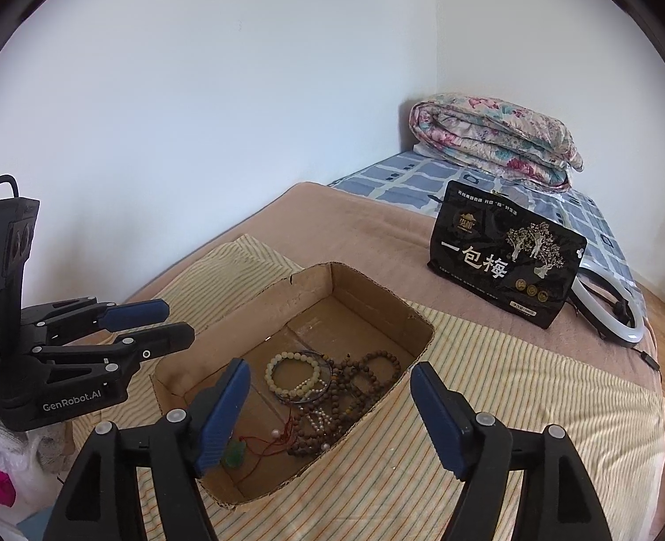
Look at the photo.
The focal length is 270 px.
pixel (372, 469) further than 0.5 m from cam No.
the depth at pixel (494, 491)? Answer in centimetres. 3.9 cm.
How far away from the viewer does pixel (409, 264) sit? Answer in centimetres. 44.0 cm.
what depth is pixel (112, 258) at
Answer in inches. 14.1 in.
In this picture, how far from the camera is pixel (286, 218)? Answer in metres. 0.568 m.
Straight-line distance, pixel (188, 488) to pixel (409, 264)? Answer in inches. 17.1 in.
